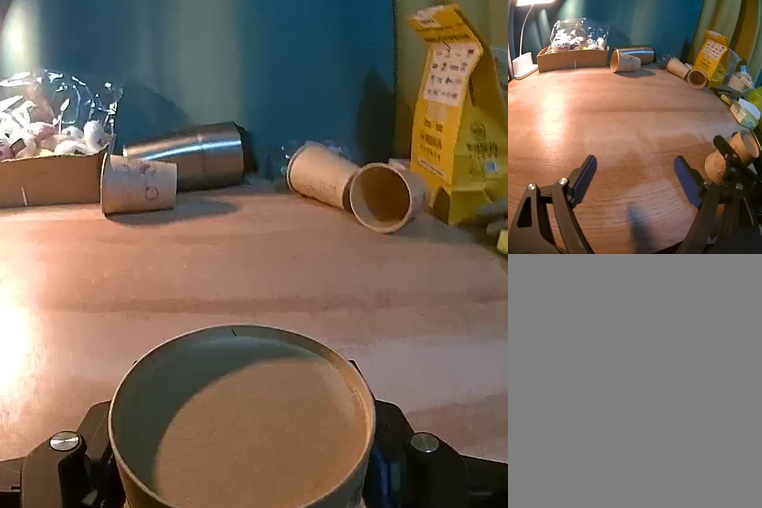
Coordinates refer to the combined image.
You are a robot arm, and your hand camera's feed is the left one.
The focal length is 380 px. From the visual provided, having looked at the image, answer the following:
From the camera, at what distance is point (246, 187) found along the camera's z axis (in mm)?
527

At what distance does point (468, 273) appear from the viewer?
0.31m

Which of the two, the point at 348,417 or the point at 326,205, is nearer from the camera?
the point at 348,417

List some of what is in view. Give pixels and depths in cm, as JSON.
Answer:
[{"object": "cup", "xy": [249, 482], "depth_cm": 6.0}]

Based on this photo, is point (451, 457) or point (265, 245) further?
point (265, 245)

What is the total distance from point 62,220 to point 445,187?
17.96 inches

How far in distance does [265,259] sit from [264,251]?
0.02m

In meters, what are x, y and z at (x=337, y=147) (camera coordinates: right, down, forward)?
(0.127, -0.164, 0.556)

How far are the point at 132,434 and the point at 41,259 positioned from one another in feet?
1.01

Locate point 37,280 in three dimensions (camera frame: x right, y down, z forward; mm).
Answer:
(-182, 21, 283)

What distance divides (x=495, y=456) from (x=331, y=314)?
0.15 m

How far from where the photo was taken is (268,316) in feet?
0.84

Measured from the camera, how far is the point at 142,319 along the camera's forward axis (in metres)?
0.25

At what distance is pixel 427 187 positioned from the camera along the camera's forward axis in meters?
0.41

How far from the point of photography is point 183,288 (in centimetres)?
28.3

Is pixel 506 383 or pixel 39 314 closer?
pixel 506 383

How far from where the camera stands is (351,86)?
538 mm

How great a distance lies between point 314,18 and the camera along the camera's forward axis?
0.48 m
